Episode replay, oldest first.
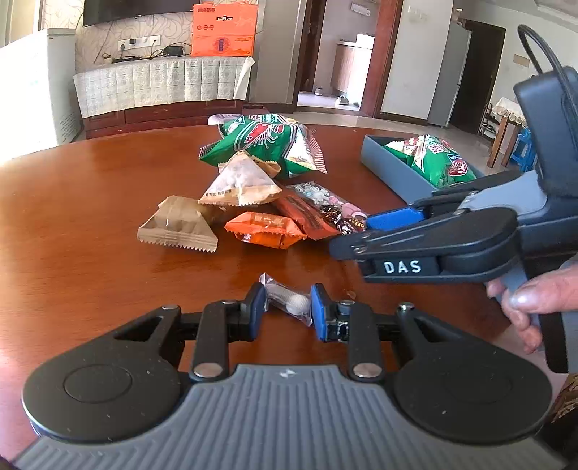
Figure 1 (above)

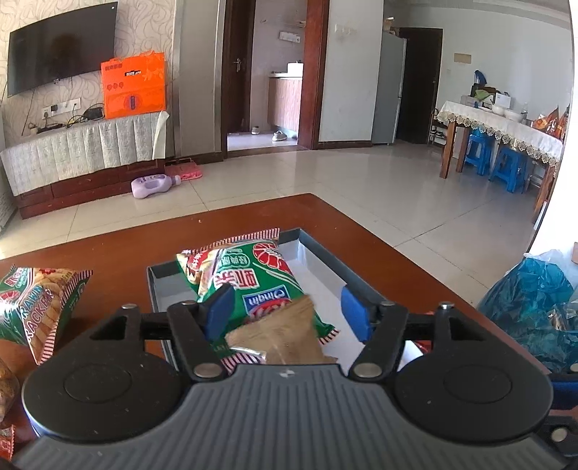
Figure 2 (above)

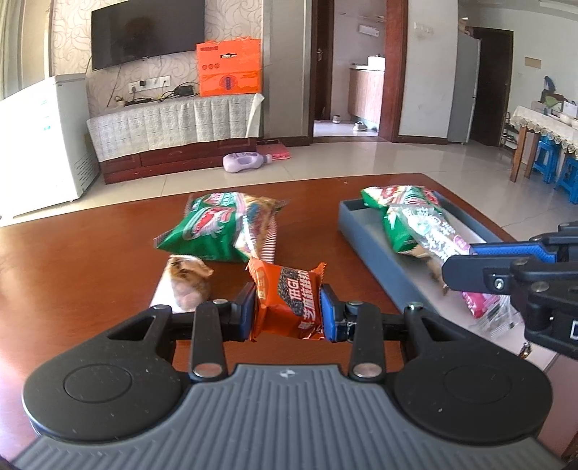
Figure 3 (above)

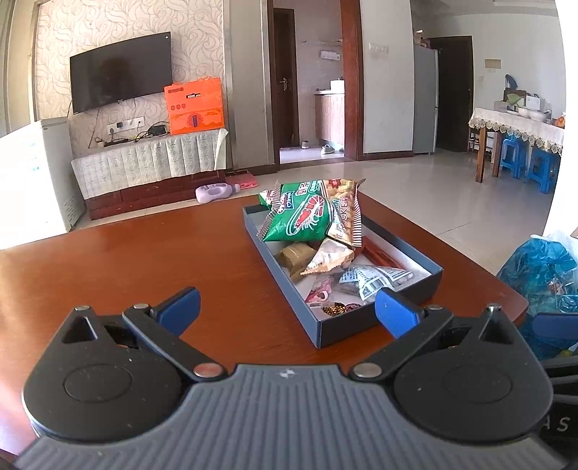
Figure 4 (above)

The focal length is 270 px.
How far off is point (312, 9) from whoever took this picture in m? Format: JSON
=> {"value_m": 2.99}
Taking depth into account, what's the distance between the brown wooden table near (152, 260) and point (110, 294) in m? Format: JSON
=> {"value_m": 0.10}
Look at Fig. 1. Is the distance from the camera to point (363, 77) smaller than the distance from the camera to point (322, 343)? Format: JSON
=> {"value": false}
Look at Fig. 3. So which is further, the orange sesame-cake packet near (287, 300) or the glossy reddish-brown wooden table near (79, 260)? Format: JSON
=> {"value": "glossy reddish-brown wooden table"}
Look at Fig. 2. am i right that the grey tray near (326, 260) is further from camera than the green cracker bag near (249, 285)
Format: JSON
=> {"value": true}
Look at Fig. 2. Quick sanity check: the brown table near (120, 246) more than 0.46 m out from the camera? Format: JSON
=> {"value": false}
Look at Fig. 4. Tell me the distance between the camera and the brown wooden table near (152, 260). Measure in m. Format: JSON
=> {"value_m": 0.40}
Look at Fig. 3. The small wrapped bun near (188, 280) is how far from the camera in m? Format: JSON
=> {"value_m": 0.23}
